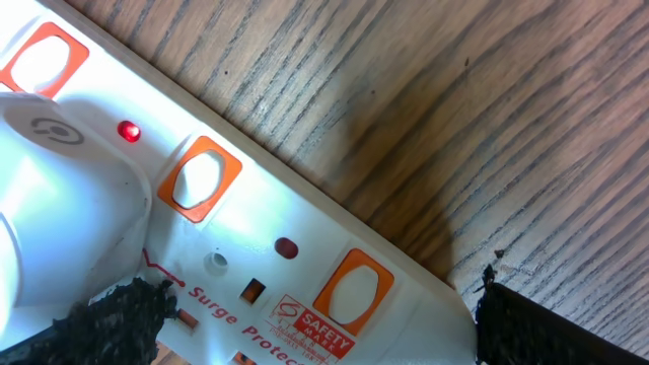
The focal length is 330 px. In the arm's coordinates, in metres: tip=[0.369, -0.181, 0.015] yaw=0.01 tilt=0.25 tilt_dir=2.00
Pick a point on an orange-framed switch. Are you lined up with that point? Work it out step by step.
Orange-framed switch: at (349, 294)
Spot straight below the gripper: (321, 301)
Offset right in the image ≈ 0.008 m
Offset up in the image ≈ 0.002 m
Image right, in the arm's axes = (cos(yaw), sin(yaw)) = (cos(0.01), sin(0.01)) = (1.000, 0.010)
Image up, in the arm's axes = (-sin(yaw), cos(yaw)) = (-0.010, 1.000)
Move = offset right * image right + offset up * image up = 0.008 * (1.000, 0.010) + 0.002 * (-0.010, 1.000) = (0.008, 0.002) m
Goal = tip + move = (0.369, -0.181) + (0.008, 0.002) = (0.377, -0.179) m
Distance to move = sqrt(0.008^2 + 0.002^2) = 0.008 m
Lined up (within 0.02 m)? 0.008 < 0.02, so yes
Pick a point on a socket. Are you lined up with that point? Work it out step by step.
Socket: at (303, 252)
Spot straight below the gripper: (321, 301)
Offset right in the image ≈ -0.005 m
Offset up in the image ≈ 0.014 m
Image right, in the arm's axes = (cos(yaw), sin(yaw)) = (cos(0.01), sin(0.01)) = (1.000, 0.010)
Image up, in the arm's axes = (-sin(yaw), cos(yaw)) = (-0.010, 1.000)
Move = offset right * image right + offset up * image up = -0.005 * (1.000, 0.010) + 0.014 * (-0.010, 1.000) = (-0.005, 0.014) m
Goal = tip + move = (0.369, -0.181) + (-0.005, 0.014) = (0.364, -0.167) m
Distance to move = sqrt((-0.005)^2 + 0.014^2) = 0.015 m
Lined up (within 0.02 m)? 0.015 < 0.02, so yes
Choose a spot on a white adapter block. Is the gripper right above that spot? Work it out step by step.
White adapter block: at (61, 203)
Spot straight below the gripper: (321, 301)
Offset right in the image ≈ -0.049 m
Offset up in the image ≈ 0.035 m
Image right, in the arm's axes = (cos(yaw), sin(yaw)) = (cos(0.01), sin(0.01)) = (1.000, 0.010)
Image up, in the arm's axes = (-sin(yaw), cos(yaw)) = (-0.010, 1.000)
Move = offset right * image right + offset up * image up = -0.049 * (1.000, 0.010) + 0.035 * (-0.010, 1.000) = (-0.049, 0.035) m
Goal = tip + move = (0.369, -0.181) + (-0.049, 0.035) = (0.320, -0.146) m
Distance to move = sqrt((-0.049)^2 + 0.035^2) = 0.060 m
Lined up (within 0.02 m)? 0.060 >= 0.02, so no
